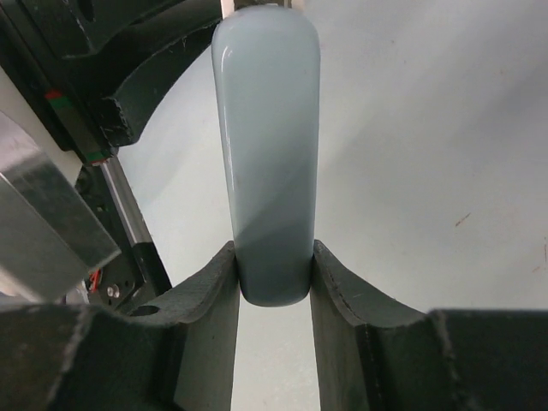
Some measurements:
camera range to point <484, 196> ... 17.8 cm
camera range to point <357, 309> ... 7.4 cm
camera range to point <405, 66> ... 20.5 cm
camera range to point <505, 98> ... 17.4 cm
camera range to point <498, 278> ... 17.2 cm
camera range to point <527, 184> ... 16.7 cm
